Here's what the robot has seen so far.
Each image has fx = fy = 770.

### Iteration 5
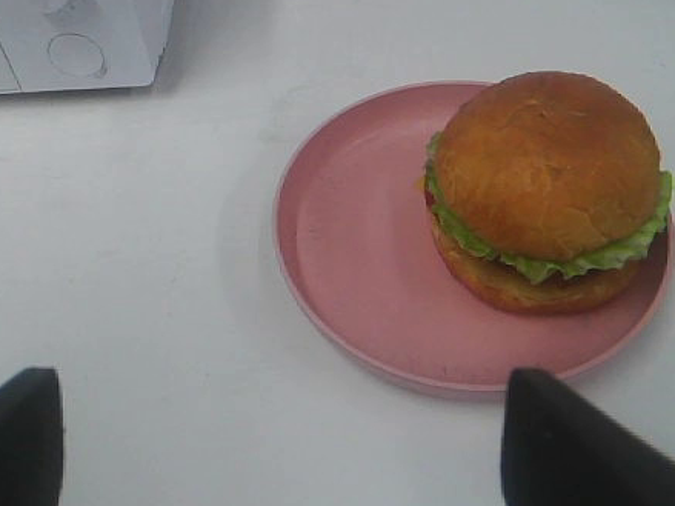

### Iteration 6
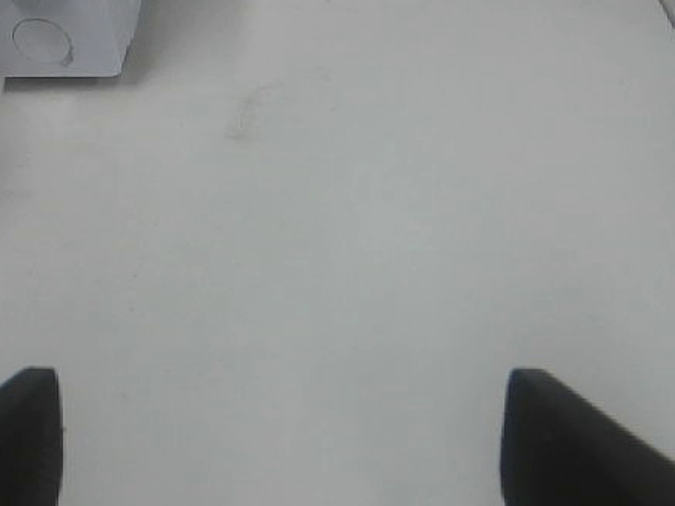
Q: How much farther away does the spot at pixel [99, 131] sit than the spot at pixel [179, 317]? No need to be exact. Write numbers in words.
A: eighty-three millimetres
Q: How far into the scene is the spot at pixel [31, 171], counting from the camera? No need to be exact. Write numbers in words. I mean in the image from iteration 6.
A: four hundred seventy-two millimetres
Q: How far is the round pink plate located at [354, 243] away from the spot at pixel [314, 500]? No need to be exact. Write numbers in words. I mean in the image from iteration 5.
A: one hundred forty-six millimetres
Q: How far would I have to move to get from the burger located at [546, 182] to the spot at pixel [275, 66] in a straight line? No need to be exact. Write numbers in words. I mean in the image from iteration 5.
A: two hundred sixty-two millimetres
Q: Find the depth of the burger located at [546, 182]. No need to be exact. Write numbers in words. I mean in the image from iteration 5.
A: three hundred forty-four millimetres
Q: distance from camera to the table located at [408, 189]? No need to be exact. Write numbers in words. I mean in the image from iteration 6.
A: four hundred seventy-two millimetres
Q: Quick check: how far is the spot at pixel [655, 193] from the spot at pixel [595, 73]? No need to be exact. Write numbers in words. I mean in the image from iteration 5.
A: one hundred eighty-four millimetres
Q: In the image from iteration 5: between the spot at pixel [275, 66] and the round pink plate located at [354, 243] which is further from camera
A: the spot at pixel [275, 66]
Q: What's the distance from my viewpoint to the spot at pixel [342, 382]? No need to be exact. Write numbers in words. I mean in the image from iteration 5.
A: three hundred ninety-one millimetres
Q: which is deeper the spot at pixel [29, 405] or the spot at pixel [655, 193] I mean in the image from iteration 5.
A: the spot at pixel [655, 193]
